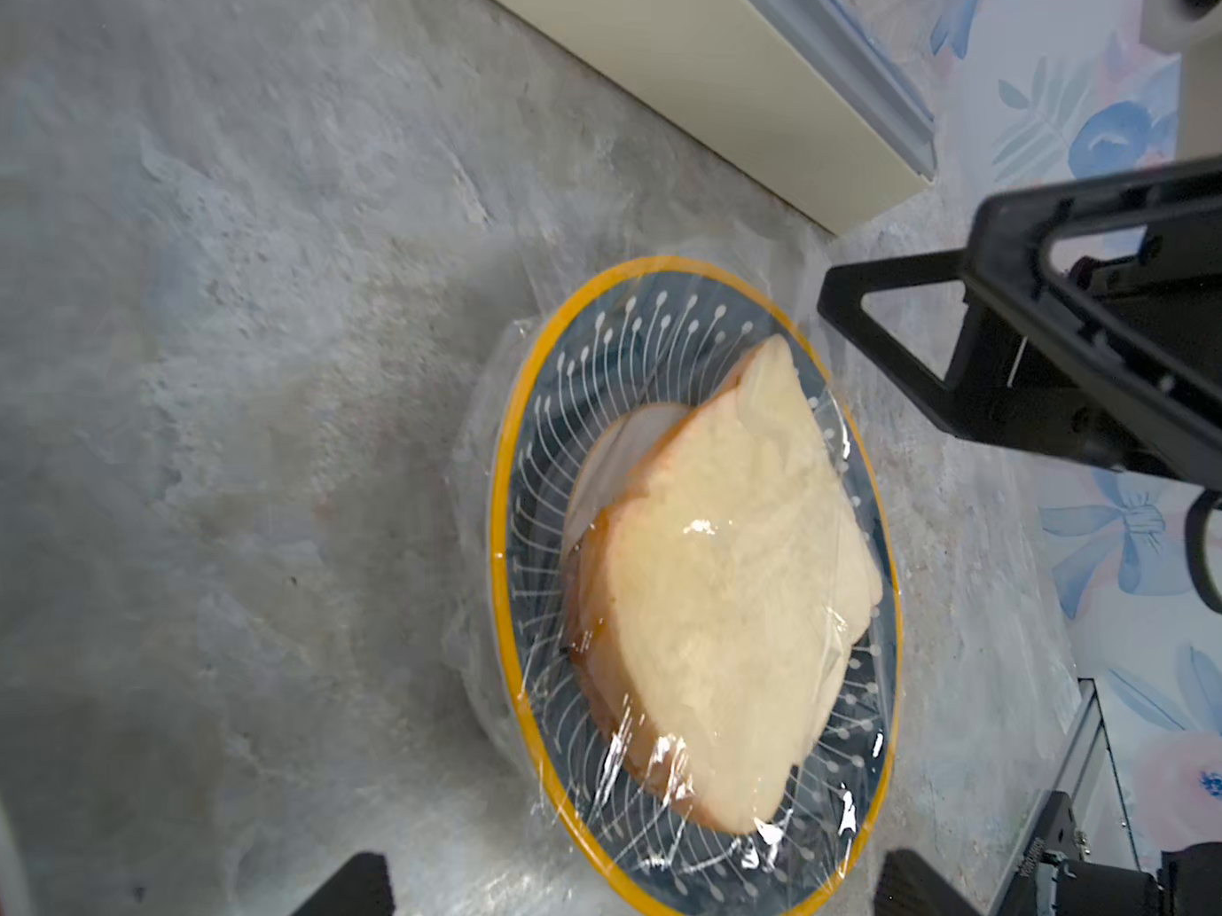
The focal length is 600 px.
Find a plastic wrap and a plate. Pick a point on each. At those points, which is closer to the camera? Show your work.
Plastic wrap: at (677, 623), depth ≈ 16.0 cm
Plate: at (647, 339), depth ≈ 19.2 cm
Comparison: 16.0 < 19.2
Answer: plastic wrap
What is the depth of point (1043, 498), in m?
0.627
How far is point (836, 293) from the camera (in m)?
0.208
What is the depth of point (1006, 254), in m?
0.121
